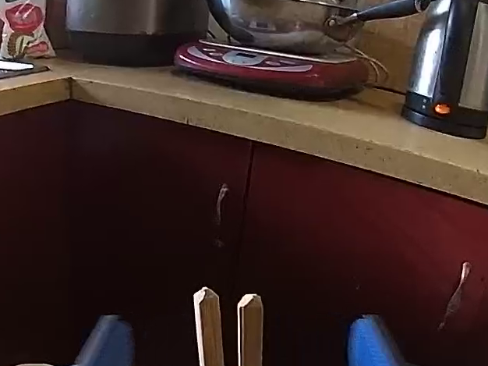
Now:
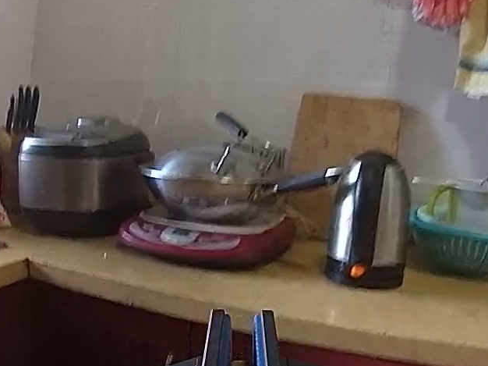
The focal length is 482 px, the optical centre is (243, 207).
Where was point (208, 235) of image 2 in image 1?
[277, 58]
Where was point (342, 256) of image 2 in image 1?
[426, 91]
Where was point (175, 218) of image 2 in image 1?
[239, 44]
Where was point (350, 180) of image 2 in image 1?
[440, 11]
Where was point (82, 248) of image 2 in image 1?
[133, 72]
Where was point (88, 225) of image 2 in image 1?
[141, 51]
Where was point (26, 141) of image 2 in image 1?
out of view
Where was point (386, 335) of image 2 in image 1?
[478, 173]
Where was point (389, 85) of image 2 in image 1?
out of view
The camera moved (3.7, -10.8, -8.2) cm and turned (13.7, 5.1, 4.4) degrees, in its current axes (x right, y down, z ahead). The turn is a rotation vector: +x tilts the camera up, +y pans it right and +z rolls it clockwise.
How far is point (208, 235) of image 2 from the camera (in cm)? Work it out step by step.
In image 1: (277, 58)
Lens distortion: too large to triangulate
Estimated depth ~ 89.1 cm
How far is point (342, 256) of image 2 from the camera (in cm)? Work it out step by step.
In image 1: (426, 91)
Lens distortion: too large to triangulate
Estimated depth ~ 81.1 cm
